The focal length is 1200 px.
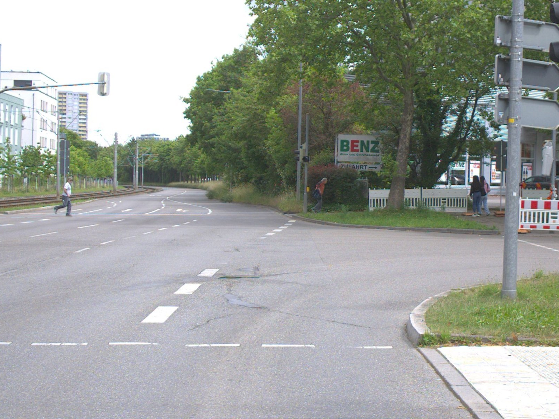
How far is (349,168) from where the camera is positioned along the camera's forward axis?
2124 inches

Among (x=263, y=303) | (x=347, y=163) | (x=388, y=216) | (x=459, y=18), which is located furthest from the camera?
(x=347, y=163)

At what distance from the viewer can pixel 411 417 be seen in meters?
7.89

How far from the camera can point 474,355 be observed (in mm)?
10589

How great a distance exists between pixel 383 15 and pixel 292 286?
26571mm

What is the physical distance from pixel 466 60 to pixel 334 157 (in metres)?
14.5

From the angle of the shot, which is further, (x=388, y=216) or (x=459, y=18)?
(x=388, y=216)

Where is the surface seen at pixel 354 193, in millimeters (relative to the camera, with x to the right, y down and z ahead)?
(3363, -701, 53694)

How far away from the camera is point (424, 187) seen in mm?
53572

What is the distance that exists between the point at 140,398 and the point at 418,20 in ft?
129

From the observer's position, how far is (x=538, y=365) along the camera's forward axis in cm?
1006

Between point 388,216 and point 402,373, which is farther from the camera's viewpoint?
point 388,216

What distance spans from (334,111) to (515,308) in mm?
46704

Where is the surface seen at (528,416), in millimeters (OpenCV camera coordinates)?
(1608, 1330, 7729)

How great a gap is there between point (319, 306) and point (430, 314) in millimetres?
2158

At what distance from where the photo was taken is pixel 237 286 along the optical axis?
674 inches

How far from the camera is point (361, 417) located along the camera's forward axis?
7963mm

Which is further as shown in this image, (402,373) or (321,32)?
(321,32)

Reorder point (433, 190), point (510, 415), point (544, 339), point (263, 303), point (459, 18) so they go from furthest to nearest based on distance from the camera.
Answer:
point (433, 190) → point (459, 18) → point (263, 303) → point (544, 339) → point (510, 415)

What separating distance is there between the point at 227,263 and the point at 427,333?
1096 centimetres

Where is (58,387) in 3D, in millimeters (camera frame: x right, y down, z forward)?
(-1648, 1319, 8975)

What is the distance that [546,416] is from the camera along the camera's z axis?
304 inches

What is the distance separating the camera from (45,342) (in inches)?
446
